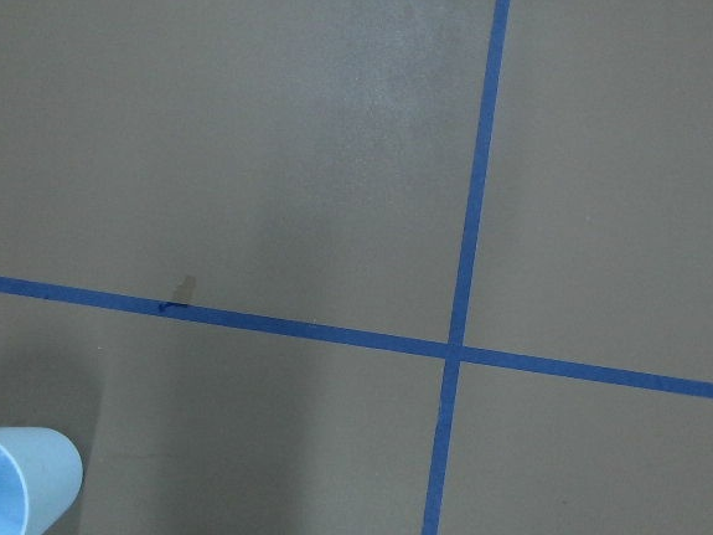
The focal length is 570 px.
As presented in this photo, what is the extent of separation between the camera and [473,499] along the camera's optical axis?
36.1cm

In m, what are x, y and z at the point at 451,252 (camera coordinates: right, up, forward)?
(0.064, 0.010, 0.381)

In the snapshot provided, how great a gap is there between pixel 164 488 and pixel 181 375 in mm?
70

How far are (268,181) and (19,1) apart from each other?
0.213 m

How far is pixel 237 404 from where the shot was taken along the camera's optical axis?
1.197ft

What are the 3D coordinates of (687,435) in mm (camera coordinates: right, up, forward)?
(218, -110, 370)

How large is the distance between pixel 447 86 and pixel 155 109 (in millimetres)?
199

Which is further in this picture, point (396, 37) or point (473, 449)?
point (396, 37)

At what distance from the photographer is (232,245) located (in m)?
0.378

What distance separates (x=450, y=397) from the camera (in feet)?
1.211

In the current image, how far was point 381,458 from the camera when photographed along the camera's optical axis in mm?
363

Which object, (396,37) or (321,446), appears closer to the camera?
(321,446)

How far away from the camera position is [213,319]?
0.371 m

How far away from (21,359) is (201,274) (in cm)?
12.4

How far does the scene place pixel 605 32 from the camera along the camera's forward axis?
0.404 meters

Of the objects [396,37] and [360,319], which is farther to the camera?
[396,37]

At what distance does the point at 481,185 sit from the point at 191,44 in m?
0.220

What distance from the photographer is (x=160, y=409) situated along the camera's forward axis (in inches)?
14.30

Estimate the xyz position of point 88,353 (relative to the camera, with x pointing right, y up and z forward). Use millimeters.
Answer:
(-171, -55, 367)

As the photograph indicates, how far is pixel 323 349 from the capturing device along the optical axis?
37.1 centimetres

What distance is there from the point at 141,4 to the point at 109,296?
0.661 ft
